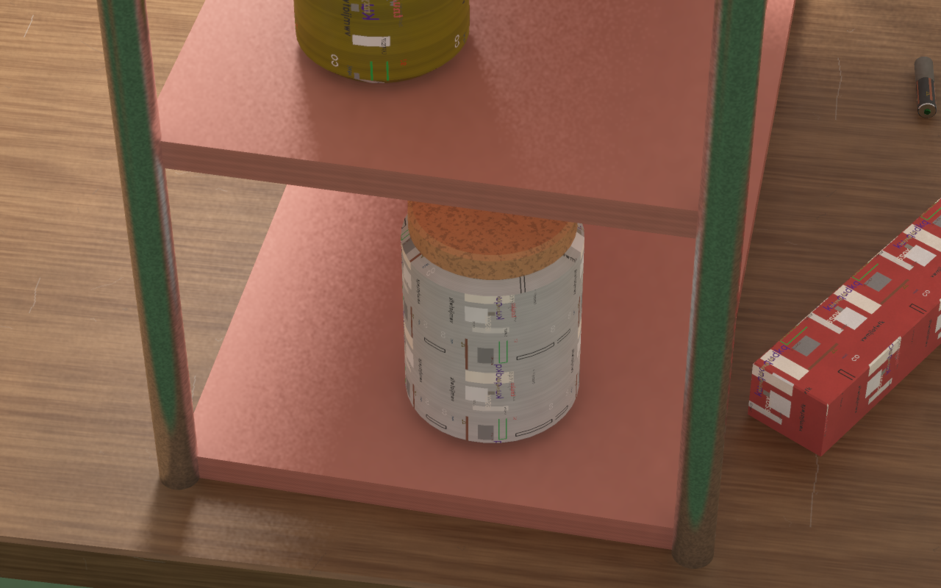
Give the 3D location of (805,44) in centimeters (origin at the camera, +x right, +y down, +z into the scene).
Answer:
(19.5, -14.5, 142.1)

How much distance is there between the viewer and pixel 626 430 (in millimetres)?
1172

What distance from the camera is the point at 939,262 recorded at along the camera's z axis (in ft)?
4.028

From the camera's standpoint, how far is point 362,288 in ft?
4.091

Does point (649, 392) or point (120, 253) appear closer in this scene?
point (649, 392)

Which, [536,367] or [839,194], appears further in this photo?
[839,194]

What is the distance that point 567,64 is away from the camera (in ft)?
3.504

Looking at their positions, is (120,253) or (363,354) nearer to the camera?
(363,354)

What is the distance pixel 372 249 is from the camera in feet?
4.163

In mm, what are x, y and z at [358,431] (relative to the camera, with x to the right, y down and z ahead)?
(-54, 66, 1172)

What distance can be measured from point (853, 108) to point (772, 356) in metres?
0.250

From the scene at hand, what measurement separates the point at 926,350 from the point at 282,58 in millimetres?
370

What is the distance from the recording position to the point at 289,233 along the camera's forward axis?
127.8cm

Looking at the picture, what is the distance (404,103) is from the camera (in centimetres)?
104.8

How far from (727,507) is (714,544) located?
35 millimetres

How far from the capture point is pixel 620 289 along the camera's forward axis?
1.245 meters

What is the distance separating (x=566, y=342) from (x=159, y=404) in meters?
0.191

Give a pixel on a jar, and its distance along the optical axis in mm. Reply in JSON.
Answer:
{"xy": [490, 320], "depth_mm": 1104}
